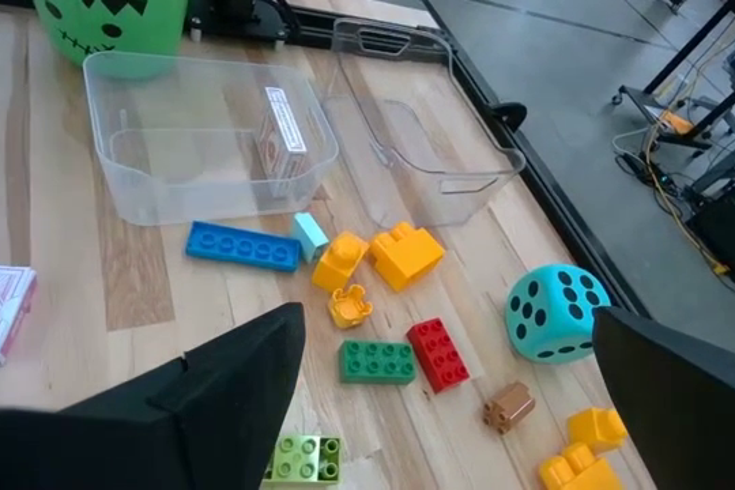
With x increasing to the right across the image, is the x-coordinate of the green brick at (374, 361) less than that of the cyan die at (553, 298)?
1) no
2) yes
=> 2) yes
If the cyan die at (553, 298) is tapped gently on its right side as the camera sees it, so it shifts a bit, are the green brick at (374, 361) and the cyan die at (553, 298) further apart or closer together afterwards?
1) closer together
2) further apart
=> 1) closer together
